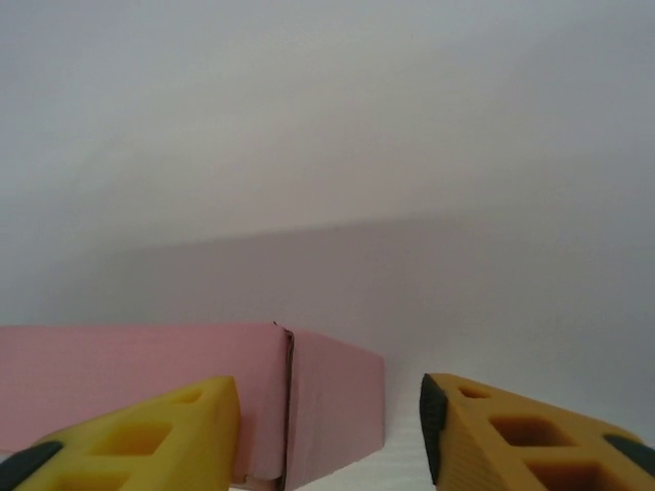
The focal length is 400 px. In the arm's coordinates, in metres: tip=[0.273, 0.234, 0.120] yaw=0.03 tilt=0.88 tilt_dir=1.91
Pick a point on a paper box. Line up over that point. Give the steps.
Paper box: pixel (328, 400)
Where the gripper would land: (410, 398)
Offset right in the picture ~ -0.013 m
Offset up in the picture ~ -0.001 m
Picture right, in the arm's axes = (cos(yaw), sin(yaw)) = (cos(0.03), sin(0.03)) = (1.000, 0.030)
Picture up, in the arm's axes = (-sin(yaw), cos(yaw)) = (-0.030, 1.000)
Move = offset right * picture right + offset up * picture up = -0.013 * (1.000, 0.030) + (-0.001) * (-0.030, 1.000) = (-0.013, -0.001) m
Goal = tip + move = (0.273, 0.234) + (-0.013, -0.001) = (0.260, 0.233) m
Distance to move = sqrt((-0.013)**2 + (-0.001)**2) = 0.013 m
Already lined up (within 0.02 m)? 0.013 < 0.02, so yes
